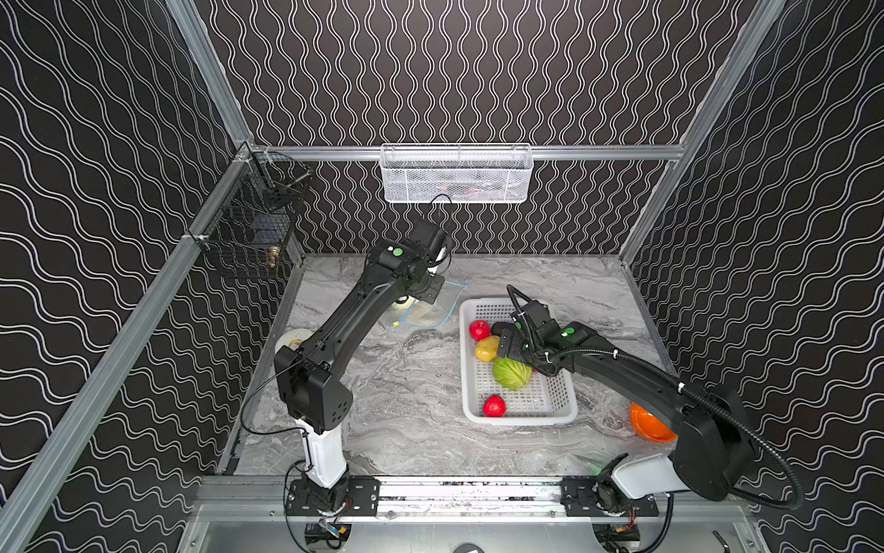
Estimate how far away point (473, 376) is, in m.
0.93
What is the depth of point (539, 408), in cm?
88.1
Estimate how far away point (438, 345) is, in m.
1.00
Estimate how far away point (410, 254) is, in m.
0.56
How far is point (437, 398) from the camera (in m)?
0.91
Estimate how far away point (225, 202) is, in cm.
79.7
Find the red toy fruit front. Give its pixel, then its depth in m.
(494, 406), 0.831 m
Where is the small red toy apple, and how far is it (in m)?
(480, 330), 0.971 m
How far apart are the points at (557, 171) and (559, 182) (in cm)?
4.0
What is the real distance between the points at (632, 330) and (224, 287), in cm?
114.0
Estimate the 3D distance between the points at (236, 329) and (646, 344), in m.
1.15
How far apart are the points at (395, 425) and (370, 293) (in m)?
0.48
